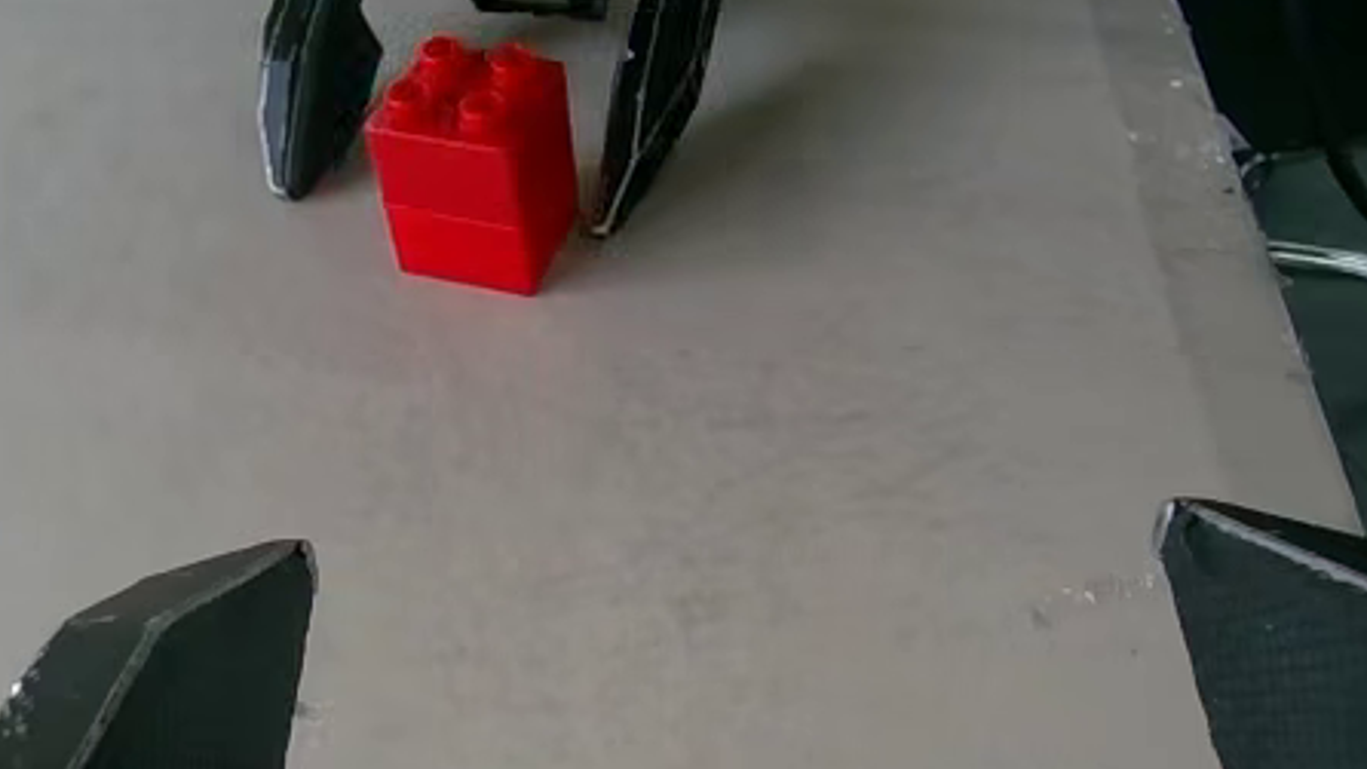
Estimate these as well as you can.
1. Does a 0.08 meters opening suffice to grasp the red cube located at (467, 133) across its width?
yes
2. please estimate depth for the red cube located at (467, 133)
That's 236 millimeters.
